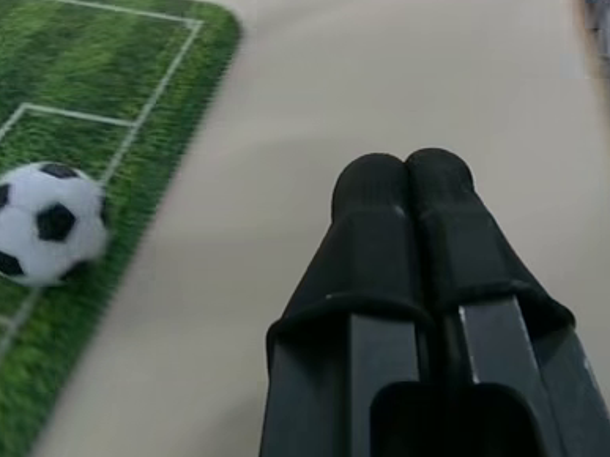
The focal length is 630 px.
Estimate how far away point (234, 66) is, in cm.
17.5
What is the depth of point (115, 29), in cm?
18.4
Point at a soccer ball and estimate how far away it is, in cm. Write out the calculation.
Position in the image: (40, 218)
Endpoints: (10, 172), (74, 272)
Apparent span = sqrt((74 - 10)^2 + (272 - 172)^2) = 119 px
True span ≈ 2.3 cm
Distance from the camera = focal length * true span / apparent span = 630 * 2.3 / 119 = 12.2 cm
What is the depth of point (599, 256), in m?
0.135
